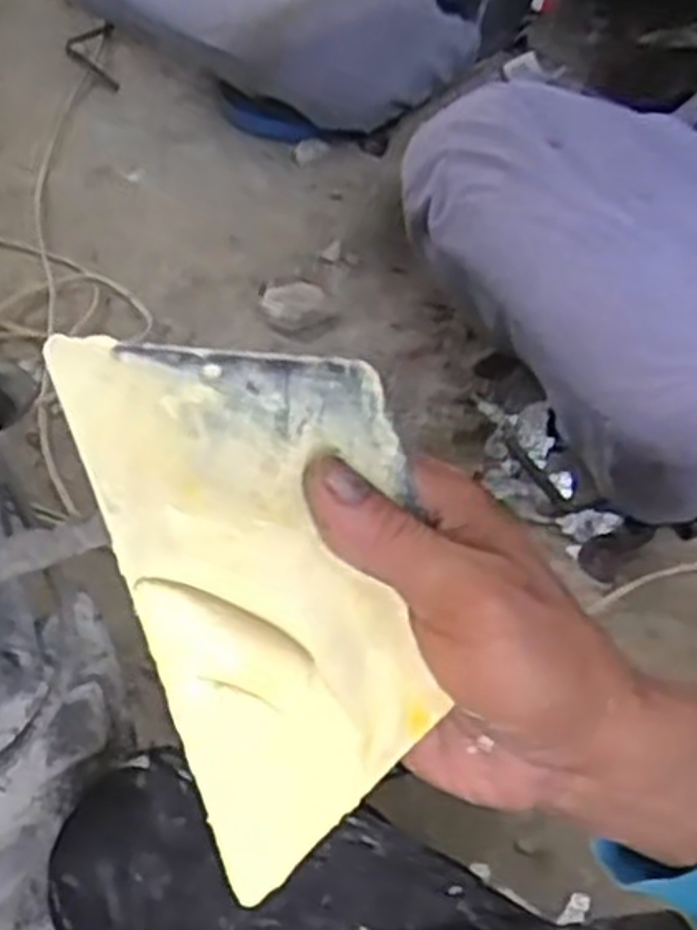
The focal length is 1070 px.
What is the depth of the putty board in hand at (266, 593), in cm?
28.6
